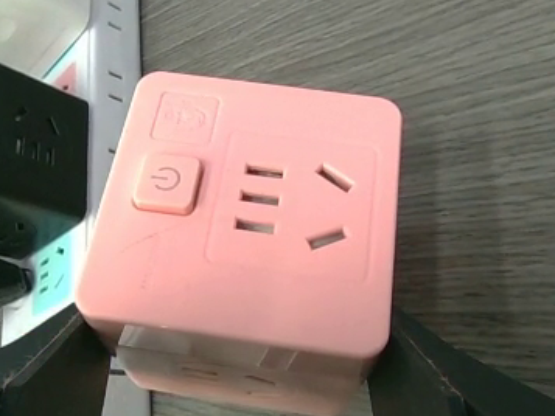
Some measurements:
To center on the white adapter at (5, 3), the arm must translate left.
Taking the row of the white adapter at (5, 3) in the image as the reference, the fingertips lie below it.
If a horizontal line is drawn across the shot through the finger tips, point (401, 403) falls below it.
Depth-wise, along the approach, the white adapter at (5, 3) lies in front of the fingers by 16.6 cm.
